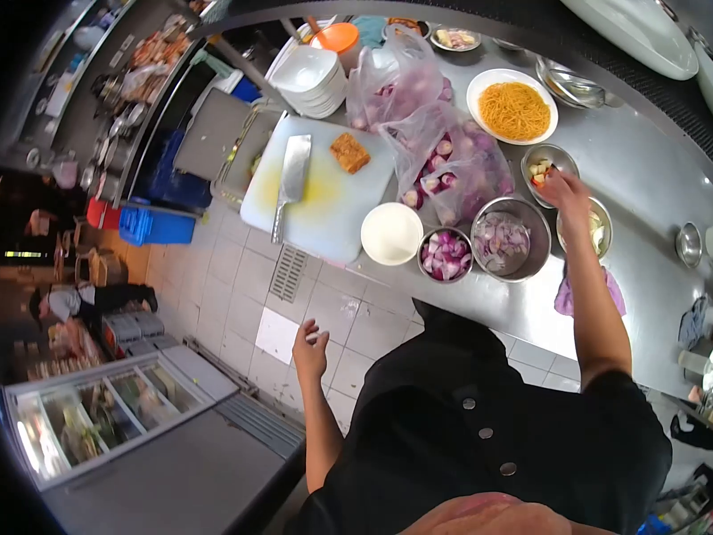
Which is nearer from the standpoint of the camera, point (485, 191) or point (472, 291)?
point (485, 191)

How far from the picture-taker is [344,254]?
27.42 inches

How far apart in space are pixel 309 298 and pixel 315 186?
112.1cm

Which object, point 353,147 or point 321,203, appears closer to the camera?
point 353,147

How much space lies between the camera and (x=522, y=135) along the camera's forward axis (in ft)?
1.776

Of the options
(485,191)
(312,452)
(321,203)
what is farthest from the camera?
(321,203)

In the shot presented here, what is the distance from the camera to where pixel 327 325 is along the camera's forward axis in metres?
1.702

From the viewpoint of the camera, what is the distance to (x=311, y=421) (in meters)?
0.475

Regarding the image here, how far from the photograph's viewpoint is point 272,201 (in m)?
0.717

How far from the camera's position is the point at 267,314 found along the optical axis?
1.817 meters

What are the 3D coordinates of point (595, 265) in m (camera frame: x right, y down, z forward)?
(0.380, -0.005, 0.314)

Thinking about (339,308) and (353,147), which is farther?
(339,308)

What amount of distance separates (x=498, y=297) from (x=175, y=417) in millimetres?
1741

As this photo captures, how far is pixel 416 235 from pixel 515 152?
34.0 cm

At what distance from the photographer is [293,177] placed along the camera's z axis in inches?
28.15

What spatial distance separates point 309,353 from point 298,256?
1.280m

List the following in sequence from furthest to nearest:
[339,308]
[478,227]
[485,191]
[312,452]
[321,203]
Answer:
[339,308] → [321,203] → [478,227] → [485,191] → [312,452]

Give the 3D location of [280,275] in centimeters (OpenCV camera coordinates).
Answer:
(-51.8, 5.1, 180.7)

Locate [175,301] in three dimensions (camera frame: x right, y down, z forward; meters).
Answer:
(-1.708, 0.299, 2.135)

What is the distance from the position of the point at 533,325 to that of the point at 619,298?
295mm

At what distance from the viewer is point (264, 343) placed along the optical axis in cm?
182.2

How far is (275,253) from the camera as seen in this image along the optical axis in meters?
1.826

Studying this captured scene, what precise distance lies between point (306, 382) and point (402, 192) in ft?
1.540
